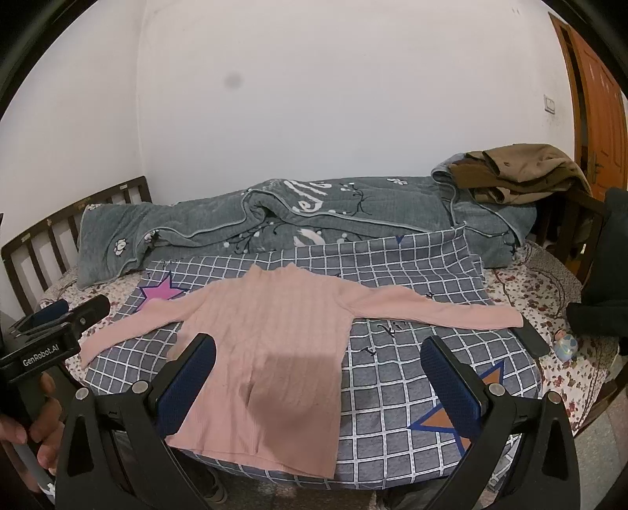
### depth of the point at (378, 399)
31.6 cm

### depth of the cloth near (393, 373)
34.4 cm

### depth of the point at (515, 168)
48.5 cm

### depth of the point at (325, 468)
24.6 cm

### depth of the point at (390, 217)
69.0 cm

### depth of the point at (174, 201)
116.2 cm

